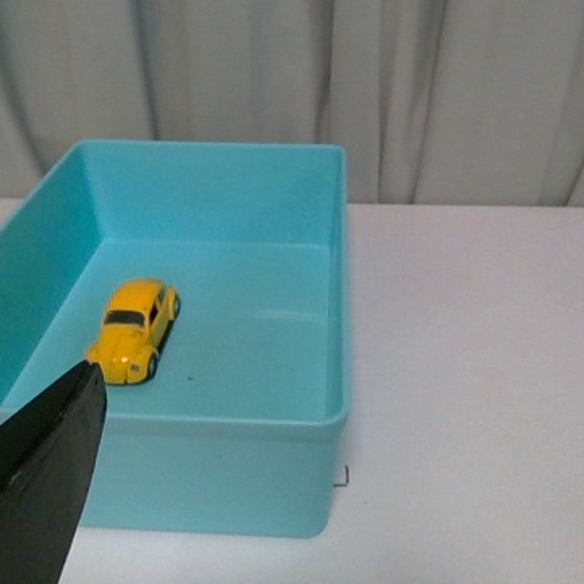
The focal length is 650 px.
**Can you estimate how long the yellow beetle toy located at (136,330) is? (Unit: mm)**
About 81 millimeters

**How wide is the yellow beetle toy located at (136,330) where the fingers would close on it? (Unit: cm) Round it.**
About 4 centimeters

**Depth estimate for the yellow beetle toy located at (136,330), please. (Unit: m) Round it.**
About 0.43 meters

